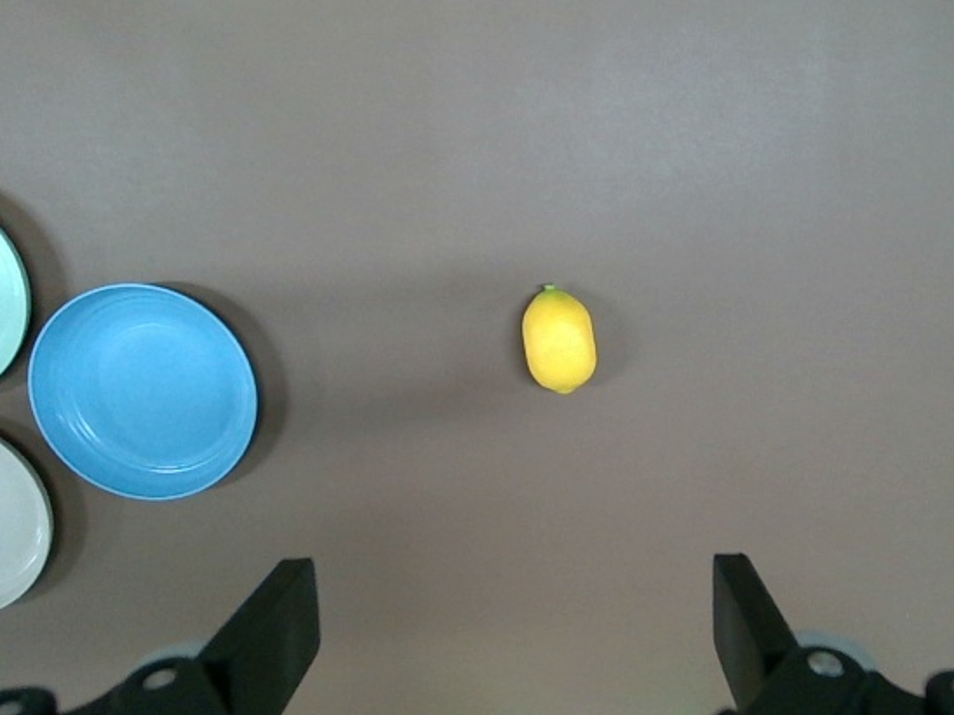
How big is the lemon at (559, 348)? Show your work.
Real size ≈ 9.1 cm
Edges: (551, 286), (566, 393)
Apparent size = √((566 − 551)² + (393 − 286)²) = 108 px
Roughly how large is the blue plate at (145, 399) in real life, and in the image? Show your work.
Real size ≈ 20.0 cm
Edges: (60, 309), (225, 474)
Apparent size = √((225 − 60)² + (474 − 309)²) = 233 px
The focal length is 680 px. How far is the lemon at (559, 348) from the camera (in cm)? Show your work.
Depth = focal length × real size / apparent size = 680 × 9.1 / 108 = 57.3 cm
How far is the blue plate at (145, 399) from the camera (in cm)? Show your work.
Depth = focal length × real size / apparent size = 680 × 20.0 / 233 = 58.4 cm
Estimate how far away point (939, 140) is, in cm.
57.2
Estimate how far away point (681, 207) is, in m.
0.584
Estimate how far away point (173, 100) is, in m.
0.568
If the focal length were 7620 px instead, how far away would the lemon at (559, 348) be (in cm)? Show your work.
Depth = focal length × real size / apparent size = 7620 × 9.1 / 108 = 642.1 cm
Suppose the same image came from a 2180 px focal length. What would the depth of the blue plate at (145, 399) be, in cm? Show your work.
Depth = focal length × real size / apparent size = 2180 × 20.0 / 233 = 187.1 cm
